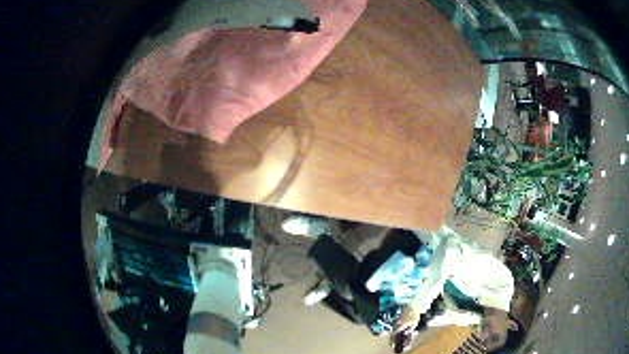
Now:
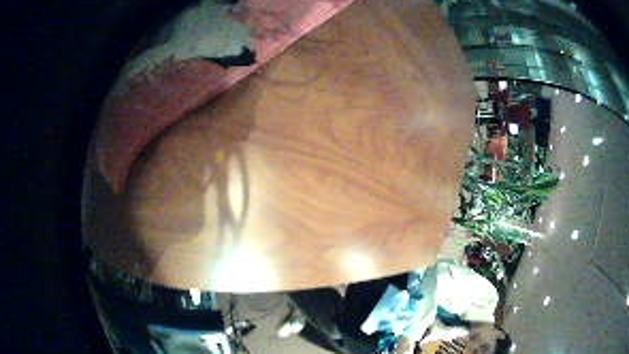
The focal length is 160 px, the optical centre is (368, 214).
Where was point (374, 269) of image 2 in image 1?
[361, 213]
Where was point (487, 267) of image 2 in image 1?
[524, 267]
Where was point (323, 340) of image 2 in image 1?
[342, 308]
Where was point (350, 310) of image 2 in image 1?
[362, 272]
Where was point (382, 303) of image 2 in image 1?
[387, 265]
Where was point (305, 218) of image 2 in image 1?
[305, 163]
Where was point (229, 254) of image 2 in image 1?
[260, 179]
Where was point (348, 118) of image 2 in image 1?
[330, 103]
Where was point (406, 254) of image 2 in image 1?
[396, 210]
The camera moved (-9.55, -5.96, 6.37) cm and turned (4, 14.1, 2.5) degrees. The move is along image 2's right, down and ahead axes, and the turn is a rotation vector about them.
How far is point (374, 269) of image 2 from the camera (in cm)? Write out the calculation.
Match in image 1: (361, 213)
Lens distortion: small
Without the rotation = (361, 213) rotated by (-4, -14.1, -2.5) degrees = (320, 226)
Parallax in x = 320 - 374 = -54 px
Pixels from centre = 320 - 368 = -48 px
Depth = (focal length * move right - pixels from centre * move ahead) / parallax = (160 * (-9.55) - (-48) * 6.37) / (-54) = (-1528 - (-305.76)) / (-54) = -1222.24 / (-54) = 22.6 cm
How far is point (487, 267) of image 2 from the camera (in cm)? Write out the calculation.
Match in image 1: (524, 267)
Lens distortion: too large to triangulate
Depth by eye ≈ 485.0 cm
